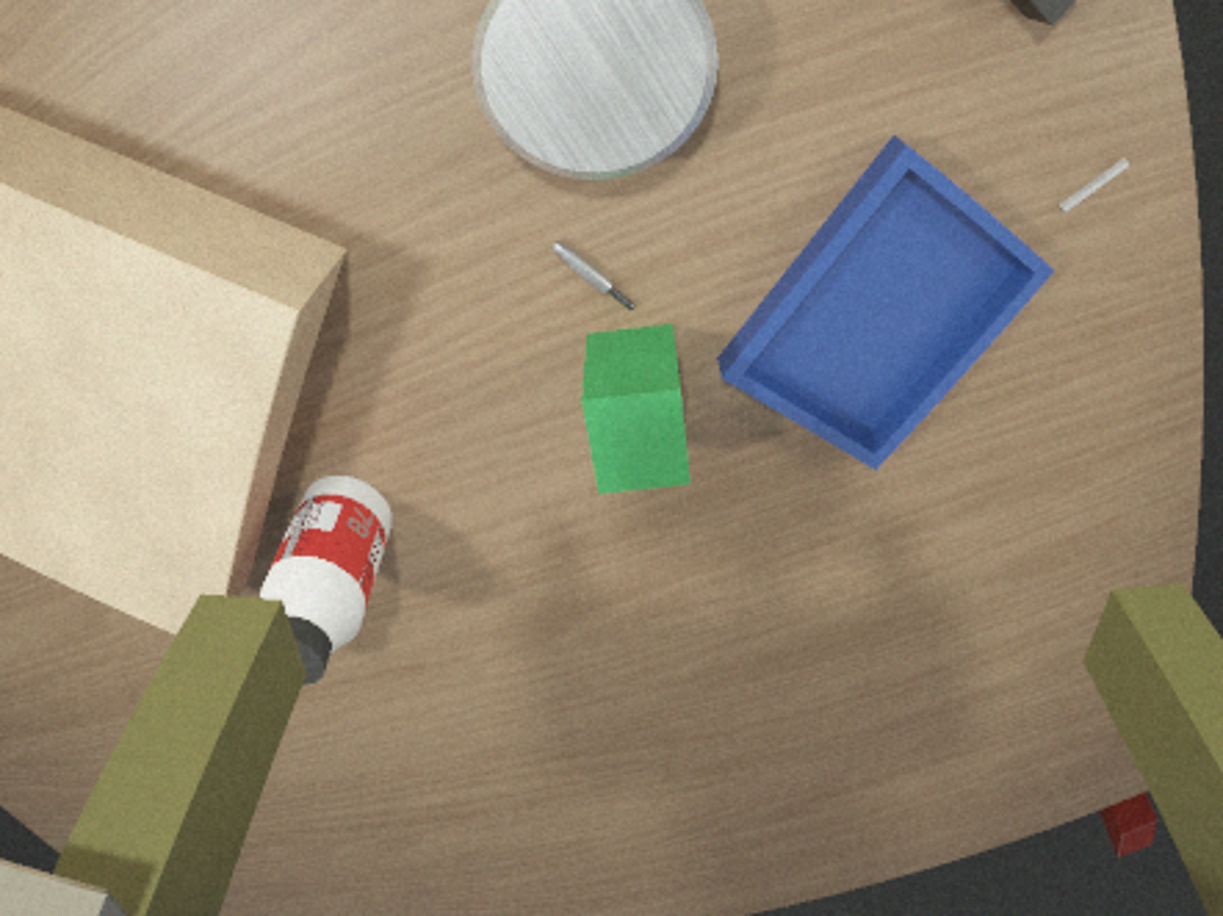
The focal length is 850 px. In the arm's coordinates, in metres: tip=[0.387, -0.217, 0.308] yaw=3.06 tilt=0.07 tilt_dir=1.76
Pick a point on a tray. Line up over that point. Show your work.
Tray: at (884, 308)
Where the gripper would land: (650, 141)
Error right in the picture ≈ 0.102 m
Error up in the picture ≈ -0.079 m
Picture right, in the arm's axes = (cos(yaw), sin(yaw)) = (cos(3.06), sin(3.06)) = (-0.997, 0.082)
Picture up, in the arm's axes = (-sin(yaw), cos(yaw)) = (-0.082, -0.997)
Move = error right × picture right + error up × picture up = 0.102 × (-0.997, 0.082) + (-0.079) × (-0.082, -0.997) = (-0.095, 0.087) m
New position = tip + move = (0.387, -0.217) + (-0.095, 0.087) = (0.292, -0.130) m
Distance to move = √((-0.095)² + 0.087²) = 0.129 m
Lined up before moving (within 0.02 m)? 0.129 ≥ 0.02, so no
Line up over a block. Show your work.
Block: at (635, 410)
Where the gripper would land: (650, 141)
Error right in the picture ≈ -0.006 m
Error up in the picture ≈ -0.097 m
Picture right, in the arm's axes = (cos(yaw), sin(yaw)) = (cos(3.06), sin(3.06)) = (-0.997, 0.082)
Picture up, in the arm's axes = (-sin(yaw), cos(yaw)) = (-0.082, -0.997)
Move = error right × picture right + error up × picture up = -0.006 × (-0.997, 0.082) + (-0.097) × (-0.082, -0.997) = (0.014, 0.096) m
New position = tip + move = (0.387, -0.217) + (0.014, 0.096) = (0.401, -0.121) m
Distance to move = √(0.014² + 0.096²) = 0.097 m
Lined up before moving (within 0.02 m)? 0.097 ≥ 0.02, so no
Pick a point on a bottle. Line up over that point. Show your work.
Bottle: at (330, 565)
Where the gripper would land: (650, 141)
Error right in the picture ≈ -0.141 m
Error up in the picture ≈ -0.170 m
Picture right, in the arm's axes = (cos(yaw), sin(yaw)) = (cos(3.06), sin(3.06)) = (-0.997, 0.082)
Picture up, in the arm's axes = (-sin(yaw), cos(yaw)) = (-0.082, -0.997)
Move = error right × picture right + error up × picture up = -0.141 × (-0.997, 0.082) + (-0.170) × (-0.082, -0.997) = (0.155, 0.158) m
New position = tip + move = (0.387, -0.217) + (0.155, 0.158) = (0.542, -0.059) m
Distance to move = √(0.155² + 0.158²) = 0.221 m
Lined up before moving (within 0.02 m)? 0.221 ≥ 0.02, so no
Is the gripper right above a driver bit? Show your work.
Driver bit: at (1097, 184)
Where the gripper would land: (650, 141)
Error right in the picture ≈ 0.195 m
Error up in the picture ≈ -0.015 m
Picture right, in the arm's axes = (cos(yaw), sin(yaw)) = (cos(3.06), sin(3.06)) = (-0.997, 0.082)
Picture up, in the arm's axes = (-sin(yaw), cos(yaw)) = (-0.082, -0.997)
Move = error right × picture right + error up × picture up = 0.195 × (-0.997, 0.082) + (-0.015) × (-0.082, -0.997) = (-0.193, 0.031) m
New position = tip + move = (0.387, -0.217) + (-0.193, 0.031) = (0.194, -0.186) m
Distance to move = √((-0.193)² + 0.031²) = 0.195 m
Lined up (within 0.02 m)? 0.195 ≥ 0.02, so no
